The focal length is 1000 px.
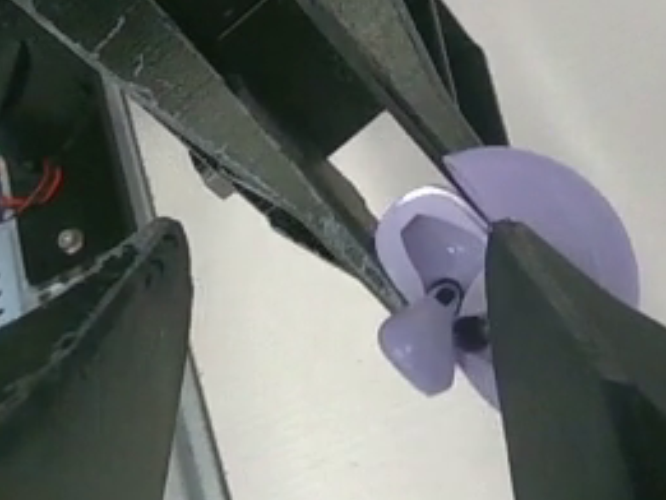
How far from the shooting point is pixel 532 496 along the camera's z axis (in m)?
0.115

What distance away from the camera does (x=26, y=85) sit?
528 mm

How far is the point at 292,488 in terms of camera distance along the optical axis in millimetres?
478

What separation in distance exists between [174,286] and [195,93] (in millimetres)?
83

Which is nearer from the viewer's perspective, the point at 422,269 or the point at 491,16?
the point at 422,269

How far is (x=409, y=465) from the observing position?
0.460 meters

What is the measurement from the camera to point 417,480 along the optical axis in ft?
1.498

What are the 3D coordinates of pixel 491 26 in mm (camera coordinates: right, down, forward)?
(82, -115, 503)

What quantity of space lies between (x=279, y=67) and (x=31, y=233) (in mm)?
372

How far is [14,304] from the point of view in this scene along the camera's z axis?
573mm

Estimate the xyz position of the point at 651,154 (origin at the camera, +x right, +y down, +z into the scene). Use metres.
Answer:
(0.147, -0.044, 0.454)

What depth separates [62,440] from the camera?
84 mm

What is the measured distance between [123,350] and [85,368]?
1.1cm

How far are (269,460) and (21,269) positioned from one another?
0.195 metres

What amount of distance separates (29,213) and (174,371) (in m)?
0.471

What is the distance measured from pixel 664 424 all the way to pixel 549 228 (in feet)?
0.339

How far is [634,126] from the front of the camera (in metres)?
0.460

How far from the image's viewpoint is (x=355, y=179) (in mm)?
508

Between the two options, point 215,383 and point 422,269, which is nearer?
point 422,269

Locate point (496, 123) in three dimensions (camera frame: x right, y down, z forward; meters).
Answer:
(0.039, -0.031, 0.236)
